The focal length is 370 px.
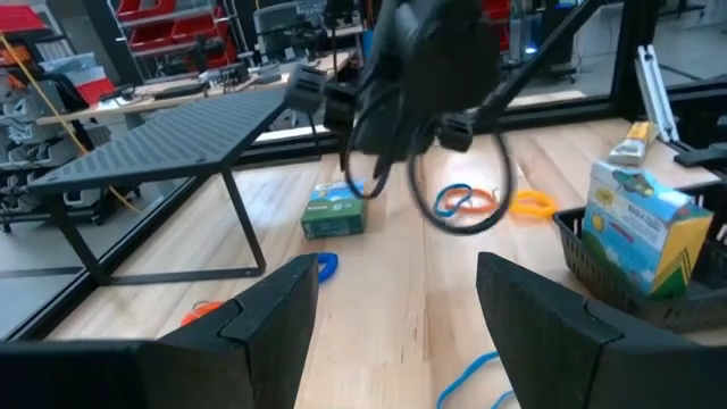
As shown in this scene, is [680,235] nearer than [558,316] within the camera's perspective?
No

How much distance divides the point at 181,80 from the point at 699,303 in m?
2.77

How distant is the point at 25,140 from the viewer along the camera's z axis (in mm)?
2201

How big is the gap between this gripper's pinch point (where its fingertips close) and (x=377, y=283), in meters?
0.26

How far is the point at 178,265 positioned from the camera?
449 millimetres

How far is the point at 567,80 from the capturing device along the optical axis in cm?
331.7

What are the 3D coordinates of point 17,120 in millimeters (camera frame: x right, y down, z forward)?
(-2056, -513, 2147)

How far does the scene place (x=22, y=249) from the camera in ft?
7.89

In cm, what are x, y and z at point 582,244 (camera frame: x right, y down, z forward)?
(16.8, 2.9, 28.4)

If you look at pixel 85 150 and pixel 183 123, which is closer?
pixel 183 123

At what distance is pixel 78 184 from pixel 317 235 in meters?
0.25

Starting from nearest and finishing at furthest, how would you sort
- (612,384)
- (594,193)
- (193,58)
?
(612,384) < (594,193) < (193,58)

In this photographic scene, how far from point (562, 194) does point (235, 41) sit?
392.1 cm

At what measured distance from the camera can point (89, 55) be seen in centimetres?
221.9

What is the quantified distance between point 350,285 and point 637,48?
552 millimetres

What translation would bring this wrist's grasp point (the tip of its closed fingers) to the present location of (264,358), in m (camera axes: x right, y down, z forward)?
(-0.029, 0.008, -0.043)

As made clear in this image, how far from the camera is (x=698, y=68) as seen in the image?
2993mm

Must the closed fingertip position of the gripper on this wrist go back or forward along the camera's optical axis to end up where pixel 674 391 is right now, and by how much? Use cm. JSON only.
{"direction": "back", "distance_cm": 6.3}

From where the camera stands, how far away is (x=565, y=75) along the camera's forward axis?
11.118 feet

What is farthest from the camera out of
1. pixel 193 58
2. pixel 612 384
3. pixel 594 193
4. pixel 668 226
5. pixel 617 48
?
pixel 193 58

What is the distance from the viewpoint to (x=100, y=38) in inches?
153.31

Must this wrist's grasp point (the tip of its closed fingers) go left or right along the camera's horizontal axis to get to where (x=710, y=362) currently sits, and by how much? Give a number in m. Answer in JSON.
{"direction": "right", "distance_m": 0.029}

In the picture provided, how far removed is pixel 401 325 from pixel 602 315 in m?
0.26

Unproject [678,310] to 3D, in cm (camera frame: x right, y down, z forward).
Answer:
(20.5, 6.7, 23.9)

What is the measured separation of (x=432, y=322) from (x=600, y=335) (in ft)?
0.84

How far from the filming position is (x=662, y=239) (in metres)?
0.22
